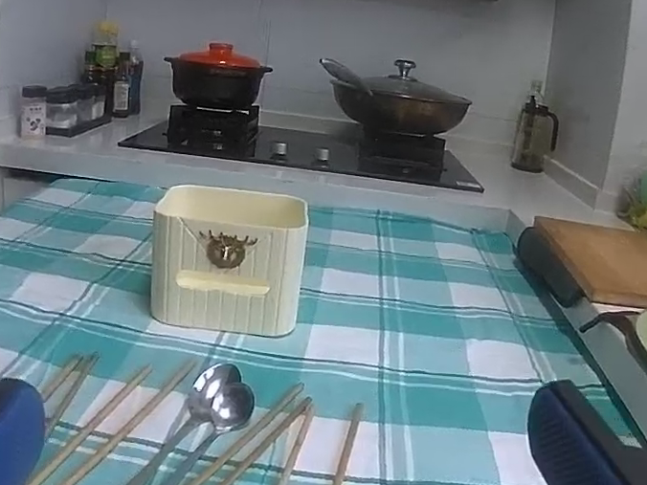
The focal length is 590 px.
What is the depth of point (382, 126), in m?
1.216
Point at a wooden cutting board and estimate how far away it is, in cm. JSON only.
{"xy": [615, 264], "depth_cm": 70.1}
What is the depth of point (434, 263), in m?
0.862
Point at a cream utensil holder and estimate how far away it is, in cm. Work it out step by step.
Pixel: (227, 252)
Edges: (153, 252), (301, 268)
Size in pixels = sqrt((301 - 153)^2 + (268 - 252)^2) = 149 px
Physical size: about 15.2 cm
Distance from the camera = focal length * physical size / size in pixels = 590 * 15.2 / 149 = 60.2 cm
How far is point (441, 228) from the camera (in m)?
1.012
